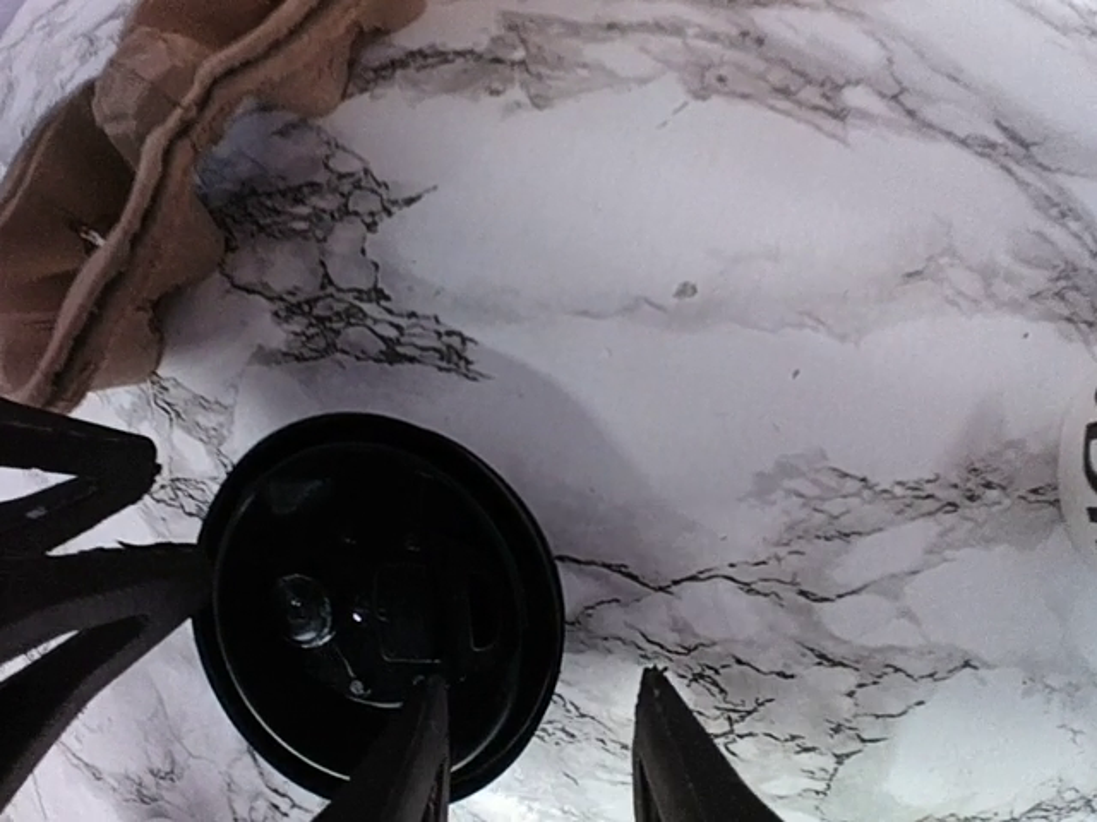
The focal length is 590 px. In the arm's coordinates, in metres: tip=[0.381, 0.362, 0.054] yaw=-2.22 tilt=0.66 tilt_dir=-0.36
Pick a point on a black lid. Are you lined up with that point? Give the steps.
Black lid: at (383, 564)
Going straight down, the gripper lands at: (560, 674)
Offset right in the picture ≈ -0.038 m
Offset up in the picture ≈ 0.022 m
Picture right, in the arm's axes = (cos(yaw), sin(yaw)) = (cos(-2.22), sin(-2.22)) = (-0.605, -0.797)
Picture up, in the arm's axes = (-sin(yaw), cos(yaw)) = (0.797, -0.605)
Move = offset right * picture right + offset up * picture up = -0.038 * (-0.605, -0.797) + 0.022 * (0.797, -0.605) = (0.041, 0.017) m
New position = tip + move = (0.381, 0.362) + (0.041, 0.017) = (0.422, 0.379) m
Distance to move = sqrt(0.041^2 + 0.017^2) = 0.044 m
Lined up (within 0.02 m)? 0.044 >= 0.02, so no
